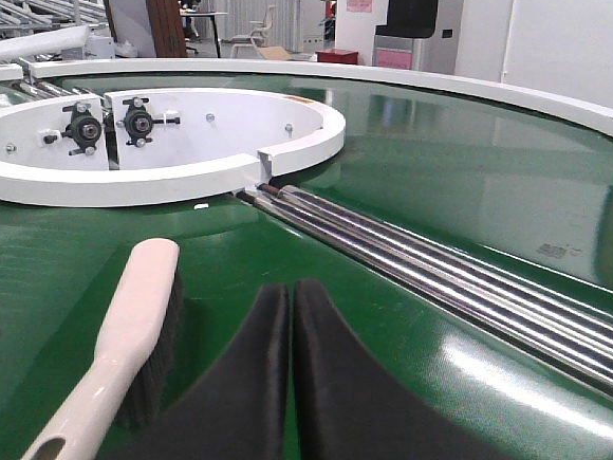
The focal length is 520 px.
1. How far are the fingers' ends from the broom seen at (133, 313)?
About 23.5 cm.
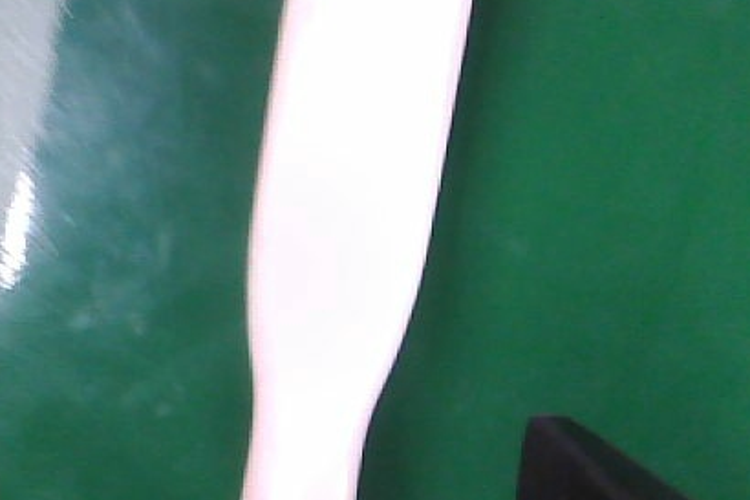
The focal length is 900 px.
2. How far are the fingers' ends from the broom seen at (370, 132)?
About 9.9 cm.
